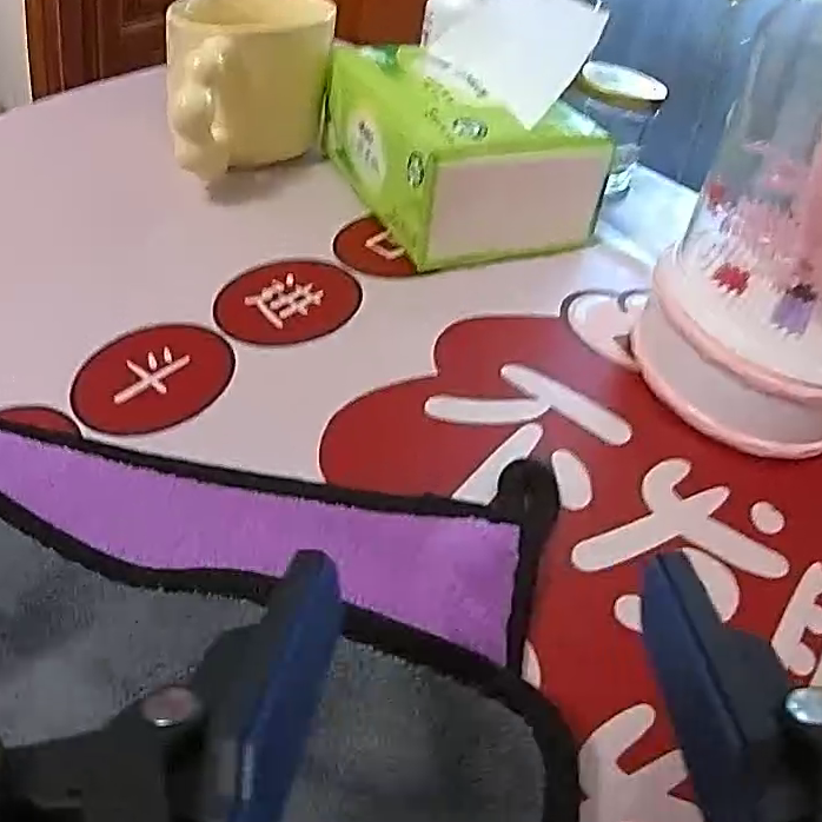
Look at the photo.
Would swinging the camera left bring the cream mug closer to the middle of the image?

yes

With col = int(2 * x / width), which index would the cream mug get, column 0 or column 1?

column 0

